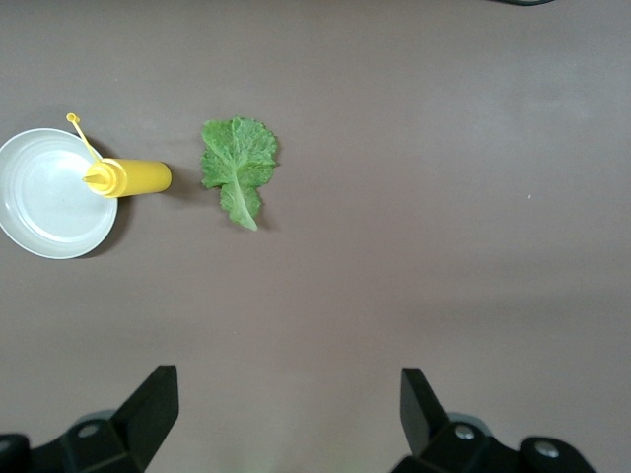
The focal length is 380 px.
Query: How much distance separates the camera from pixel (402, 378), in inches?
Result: It's about 5.7 in away.
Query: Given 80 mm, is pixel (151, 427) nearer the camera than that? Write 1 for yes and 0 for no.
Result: 0
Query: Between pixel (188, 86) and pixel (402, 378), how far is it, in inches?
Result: They're about 21.9 in apart.
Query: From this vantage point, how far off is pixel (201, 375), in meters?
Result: Close to 0.642 m.
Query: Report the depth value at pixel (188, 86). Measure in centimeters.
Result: Depth: 56.8 cm.
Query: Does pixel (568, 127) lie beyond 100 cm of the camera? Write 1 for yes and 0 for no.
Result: 0
